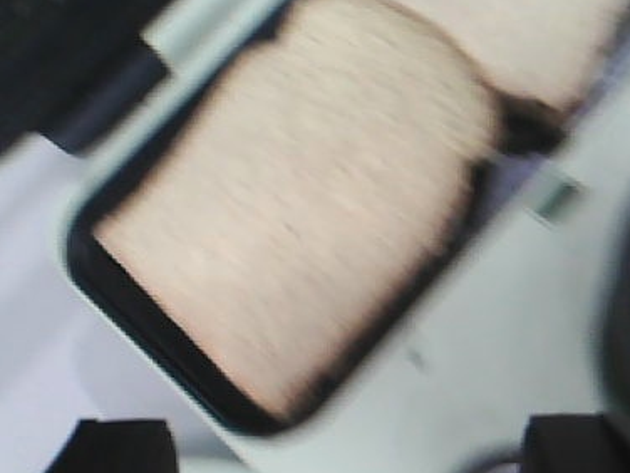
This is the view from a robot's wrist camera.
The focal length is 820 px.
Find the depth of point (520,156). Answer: Looks like 282 mm.
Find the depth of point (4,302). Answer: Looks like 391 mm.
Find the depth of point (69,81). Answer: Looks like 315 mm.
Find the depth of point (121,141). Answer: Looks like 334 mm.
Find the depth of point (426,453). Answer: Looks like 255 mm.
